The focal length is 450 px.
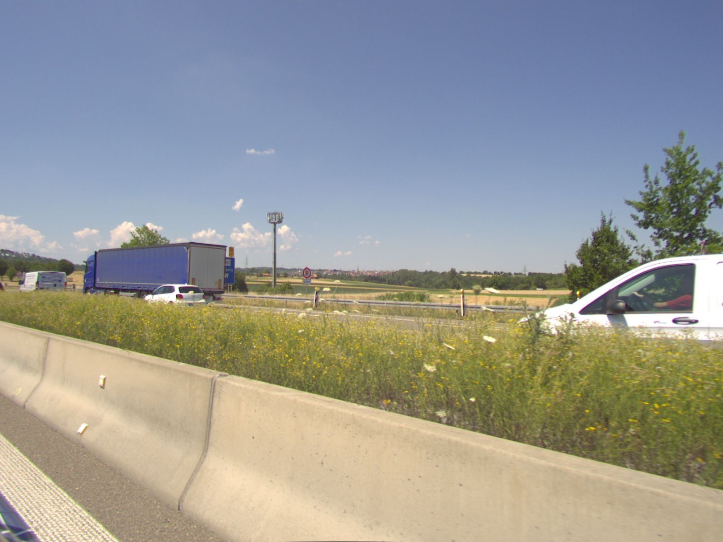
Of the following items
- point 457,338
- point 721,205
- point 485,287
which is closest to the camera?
point 485,287

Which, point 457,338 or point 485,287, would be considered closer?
point 485,287

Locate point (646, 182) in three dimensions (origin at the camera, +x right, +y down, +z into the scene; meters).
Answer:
(12.76, -3.87, 20.78)

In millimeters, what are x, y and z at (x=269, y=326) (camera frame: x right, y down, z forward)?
(-3429, 1993, 16578)

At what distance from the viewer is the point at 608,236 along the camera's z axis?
2200 cm

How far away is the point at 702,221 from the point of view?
68.4 ft

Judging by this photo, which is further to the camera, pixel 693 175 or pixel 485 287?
pixel 693 175

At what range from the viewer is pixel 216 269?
86.3ft

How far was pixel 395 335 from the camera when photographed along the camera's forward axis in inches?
551

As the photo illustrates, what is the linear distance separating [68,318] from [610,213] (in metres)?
23.4

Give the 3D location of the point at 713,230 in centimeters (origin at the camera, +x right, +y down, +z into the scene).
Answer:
(1569, -176, 2086)

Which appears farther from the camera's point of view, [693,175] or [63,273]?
[63,273]

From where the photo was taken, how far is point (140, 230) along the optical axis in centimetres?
5414

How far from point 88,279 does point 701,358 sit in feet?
133

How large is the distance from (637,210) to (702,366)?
22721 millimetres

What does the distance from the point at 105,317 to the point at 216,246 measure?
2025 cm

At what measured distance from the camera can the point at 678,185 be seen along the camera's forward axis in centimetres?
1951

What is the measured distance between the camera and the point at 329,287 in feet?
14.0

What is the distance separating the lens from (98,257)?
113ft

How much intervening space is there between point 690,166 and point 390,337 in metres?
16.3

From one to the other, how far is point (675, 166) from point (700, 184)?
1.40 meters

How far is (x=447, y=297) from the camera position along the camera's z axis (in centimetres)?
419

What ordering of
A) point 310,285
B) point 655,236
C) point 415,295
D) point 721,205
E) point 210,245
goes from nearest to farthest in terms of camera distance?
point 721,205, point 655,236, point 210,245, point 415,295, point 310,285
